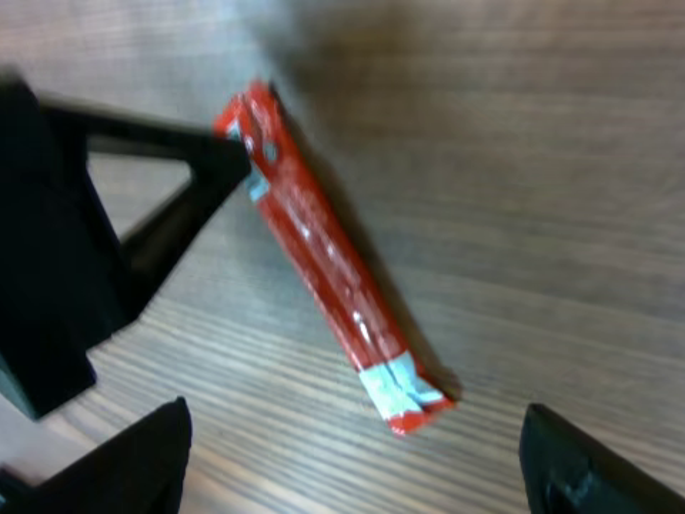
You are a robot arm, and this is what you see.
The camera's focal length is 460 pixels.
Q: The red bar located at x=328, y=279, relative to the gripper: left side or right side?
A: left
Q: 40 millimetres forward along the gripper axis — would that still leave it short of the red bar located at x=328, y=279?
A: yes
